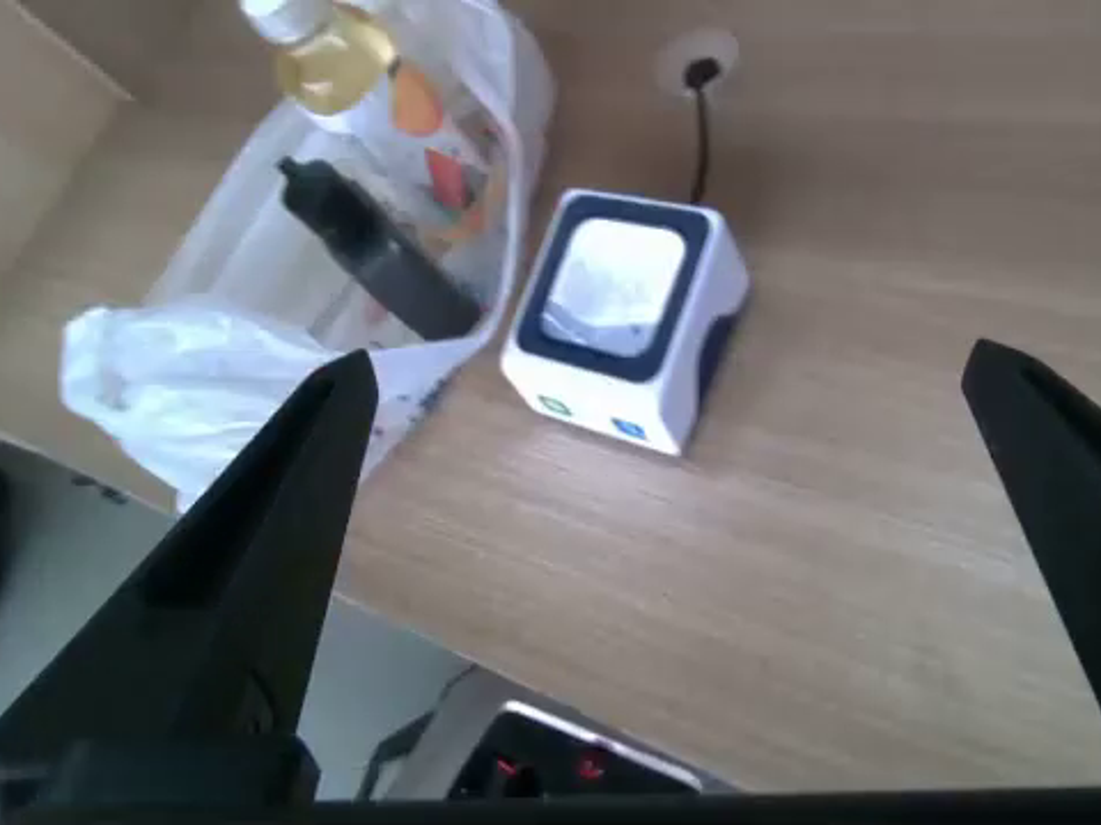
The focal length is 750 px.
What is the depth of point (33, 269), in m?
0.625
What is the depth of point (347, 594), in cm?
40.6
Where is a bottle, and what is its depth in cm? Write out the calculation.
Position in the image: (381, 95)
Edge pixels: (343, 132), (433, 53)
Span in the image = √((433 - 343)² + (132 - 53)²) = 120 px
Real span ≈ 7.3 cm
Depth = focal length · real span / span in the image = 750 · 7.3 / 120 = 45.6 cm
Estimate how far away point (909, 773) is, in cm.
29.7
